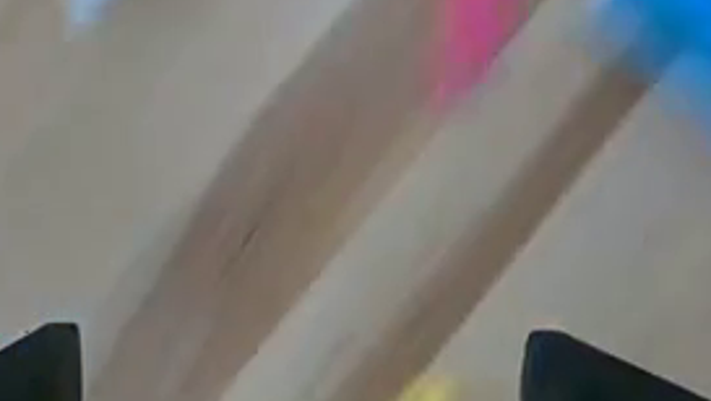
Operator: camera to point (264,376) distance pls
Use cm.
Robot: 23.3 cm
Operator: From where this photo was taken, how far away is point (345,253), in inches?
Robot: 9.4 in
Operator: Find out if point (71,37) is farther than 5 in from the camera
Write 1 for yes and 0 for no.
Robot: 1
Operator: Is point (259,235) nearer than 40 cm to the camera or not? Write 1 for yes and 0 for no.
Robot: 1
